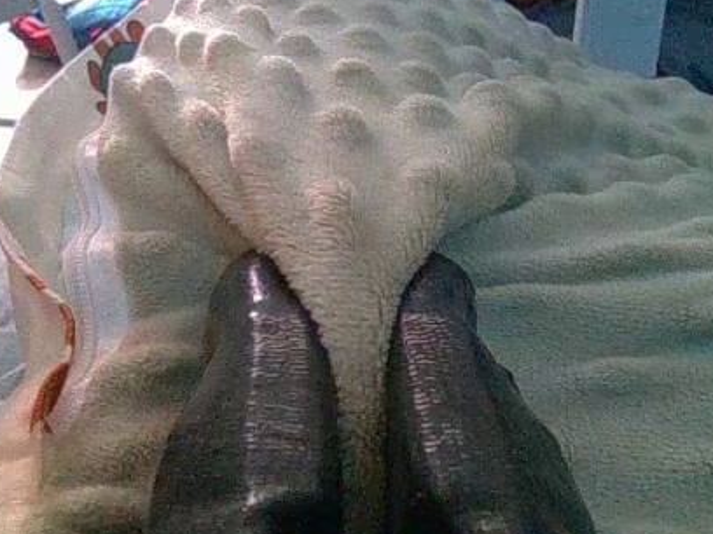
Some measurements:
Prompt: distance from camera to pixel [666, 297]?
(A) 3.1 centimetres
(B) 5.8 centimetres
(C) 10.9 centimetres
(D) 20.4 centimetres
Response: C

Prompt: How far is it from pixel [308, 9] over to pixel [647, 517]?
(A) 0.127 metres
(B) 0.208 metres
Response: A

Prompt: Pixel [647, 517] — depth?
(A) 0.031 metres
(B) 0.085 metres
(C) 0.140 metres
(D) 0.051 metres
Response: B

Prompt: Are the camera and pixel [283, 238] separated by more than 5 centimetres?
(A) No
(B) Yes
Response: B

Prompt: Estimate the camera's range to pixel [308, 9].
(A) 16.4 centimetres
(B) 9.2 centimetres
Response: A

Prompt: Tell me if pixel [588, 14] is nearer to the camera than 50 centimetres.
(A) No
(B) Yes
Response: B

